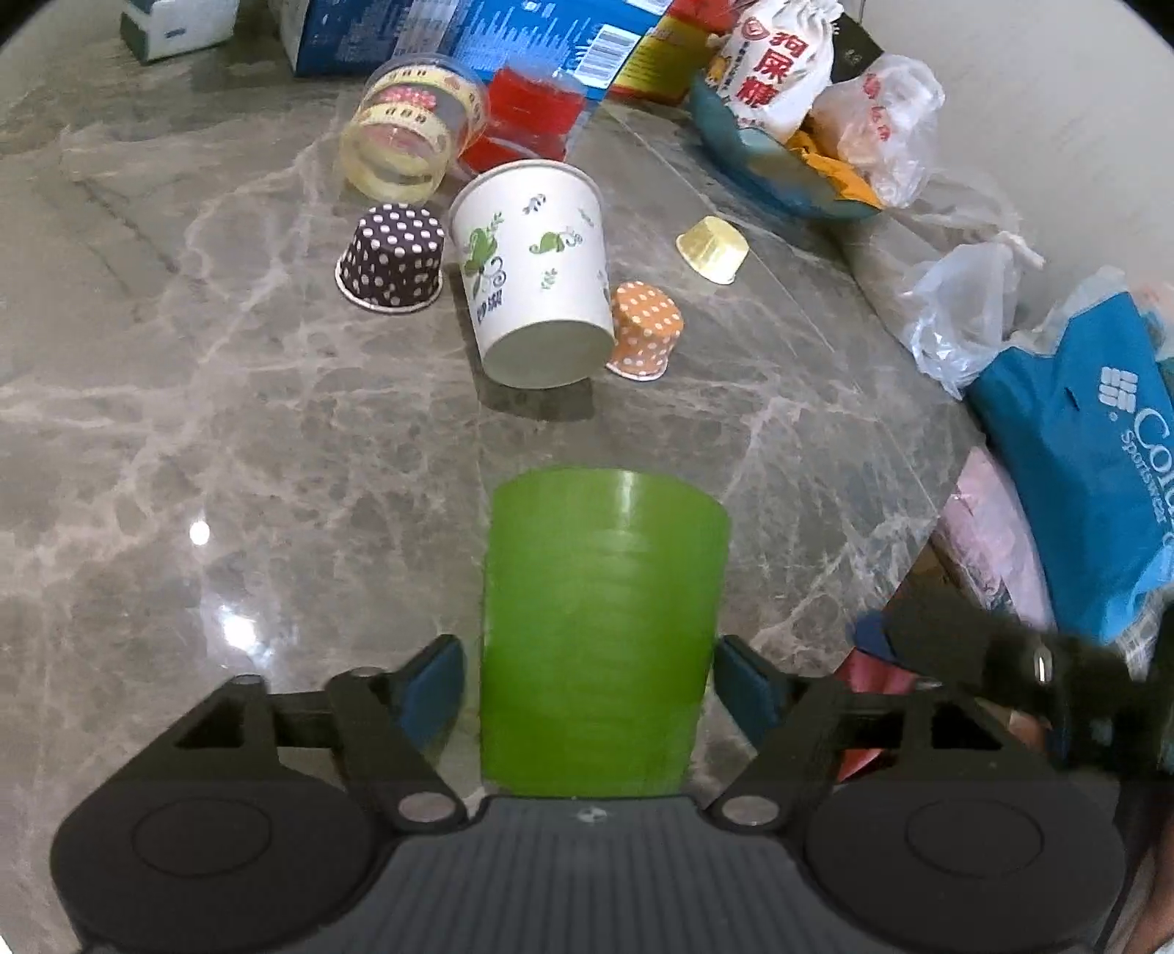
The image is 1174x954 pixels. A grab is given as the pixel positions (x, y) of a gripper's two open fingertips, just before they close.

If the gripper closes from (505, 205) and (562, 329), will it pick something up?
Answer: No

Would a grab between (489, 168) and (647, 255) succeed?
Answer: No

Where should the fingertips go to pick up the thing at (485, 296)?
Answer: [[438, 247], [612, 275]]

